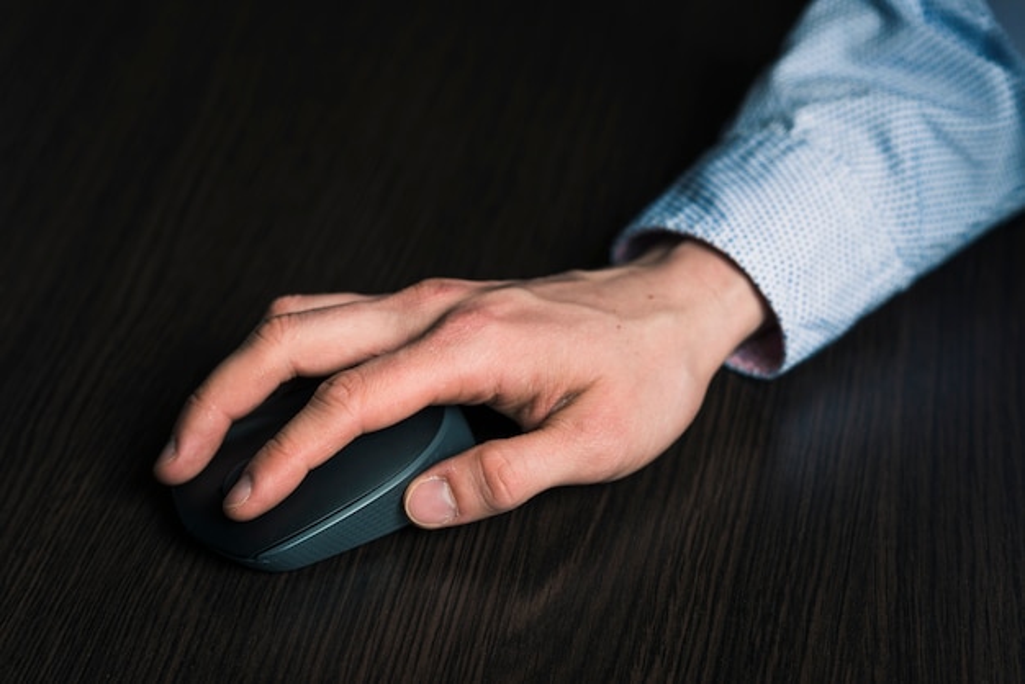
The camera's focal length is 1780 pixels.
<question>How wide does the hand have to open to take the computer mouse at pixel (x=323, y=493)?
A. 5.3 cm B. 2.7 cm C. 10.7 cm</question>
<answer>A</answer>
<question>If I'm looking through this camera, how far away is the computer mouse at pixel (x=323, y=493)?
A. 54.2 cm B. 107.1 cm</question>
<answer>A</answer>
